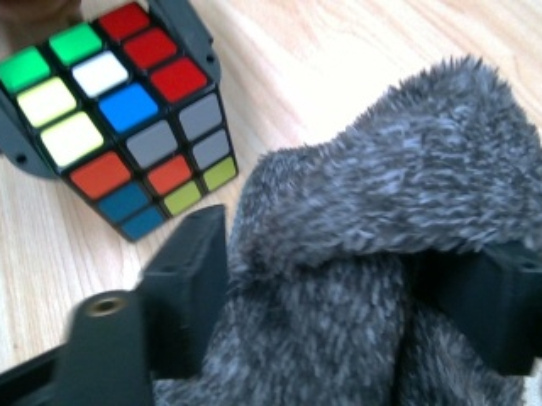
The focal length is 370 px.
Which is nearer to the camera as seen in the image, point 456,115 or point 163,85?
point 456,115

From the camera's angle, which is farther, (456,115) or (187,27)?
(187,27)

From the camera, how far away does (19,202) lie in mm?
171

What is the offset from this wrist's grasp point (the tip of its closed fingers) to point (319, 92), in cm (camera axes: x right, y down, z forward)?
(0.9, -6.5, 8.0)

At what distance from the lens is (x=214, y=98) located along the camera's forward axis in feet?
0.431

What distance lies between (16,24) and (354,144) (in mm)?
238

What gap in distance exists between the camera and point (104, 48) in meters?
0.129

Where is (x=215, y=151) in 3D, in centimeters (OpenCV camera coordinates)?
(-2.2, -2.1, 15.0)

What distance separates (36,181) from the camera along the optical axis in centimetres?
17.5

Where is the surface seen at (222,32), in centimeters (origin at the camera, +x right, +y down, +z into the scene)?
(-2.8, -9.9, 21.6)

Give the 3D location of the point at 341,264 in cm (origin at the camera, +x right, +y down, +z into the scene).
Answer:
(1.6, 1.4, 8.0)

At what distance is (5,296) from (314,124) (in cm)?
15.0

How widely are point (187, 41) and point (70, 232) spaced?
0.094 metres

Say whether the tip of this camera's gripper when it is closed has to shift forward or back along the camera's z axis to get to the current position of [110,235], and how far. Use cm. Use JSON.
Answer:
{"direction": "forward", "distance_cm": 4.9}

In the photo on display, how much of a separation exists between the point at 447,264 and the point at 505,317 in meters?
0.019

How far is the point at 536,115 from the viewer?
0.582 ft

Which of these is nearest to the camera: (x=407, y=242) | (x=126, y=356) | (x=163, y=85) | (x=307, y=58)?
(x=126, y=356)

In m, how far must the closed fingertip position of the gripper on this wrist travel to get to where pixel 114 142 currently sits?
0.070

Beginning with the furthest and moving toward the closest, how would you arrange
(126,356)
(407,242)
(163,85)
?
1. (163,85)
2. (407,242)
3. (126,356)

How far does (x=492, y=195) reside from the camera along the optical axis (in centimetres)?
7.5

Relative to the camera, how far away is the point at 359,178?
79mm

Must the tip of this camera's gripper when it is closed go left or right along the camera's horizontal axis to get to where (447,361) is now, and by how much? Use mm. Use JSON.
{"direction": "right", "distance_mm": 24}

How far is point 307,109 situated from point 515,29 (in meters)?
0.140

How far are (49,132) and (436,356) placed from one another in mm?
126

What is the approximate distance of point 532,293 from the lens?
62 mm

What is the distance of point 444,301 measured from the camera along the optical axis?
0.279ft

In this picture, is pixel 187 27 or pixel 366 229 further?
pixel 187 27
